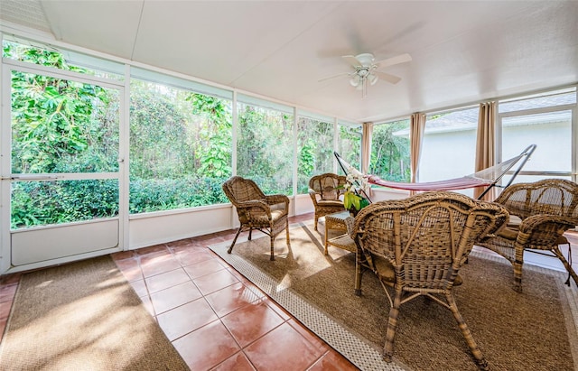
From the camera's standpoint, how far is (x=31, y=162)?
2076 mm

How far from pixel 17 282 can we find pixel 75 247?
0.48 m

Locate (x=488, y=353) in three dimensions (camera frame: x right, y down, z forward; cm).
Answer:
(110, 93, 118)

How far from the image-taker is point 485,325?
1.39 meters

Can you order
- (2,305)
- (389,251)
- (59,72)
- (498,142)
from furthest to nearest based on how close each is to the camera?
1. (498,142)
2. (59,72)
3. (2,305)
4. (389,251)

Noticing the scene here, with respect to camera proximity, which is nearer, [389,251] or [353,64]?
[389,251]

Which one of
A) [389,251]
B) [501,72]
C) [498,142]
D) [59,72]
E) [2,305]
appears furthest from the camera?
[498,142]

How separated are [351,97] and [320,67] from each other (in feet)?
4.51

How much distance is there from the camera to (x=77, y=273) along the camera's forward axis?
2.04 m

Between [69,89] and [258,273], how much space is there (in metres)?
2.74

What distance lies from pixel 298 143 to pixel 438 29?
9.68 ft

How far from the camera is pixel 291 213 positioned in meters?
4.43

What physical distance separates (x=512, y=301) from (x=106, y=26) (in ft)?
13.6

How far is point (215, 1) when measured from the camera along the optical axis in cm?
163

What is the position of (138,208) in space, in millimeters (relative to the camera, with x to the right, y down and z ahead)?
(-1933, 290, 2734)

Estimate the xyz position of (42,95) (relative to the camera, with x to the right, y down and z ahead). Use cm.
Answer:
(-242, -89, 209)

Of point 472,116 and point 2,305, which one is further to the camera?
point 472,116

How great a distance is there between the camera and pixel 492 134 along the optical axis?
3.80 meters

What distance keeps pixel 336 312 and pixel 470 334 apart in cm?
76

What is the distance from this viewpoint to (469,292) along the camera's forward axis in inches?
69.4

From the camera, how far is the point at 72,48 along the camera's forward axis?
225cm

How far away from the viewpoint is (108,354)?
117 centimetres

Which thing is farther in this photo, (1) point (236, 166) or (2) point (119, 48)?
(1) point (236, 166)
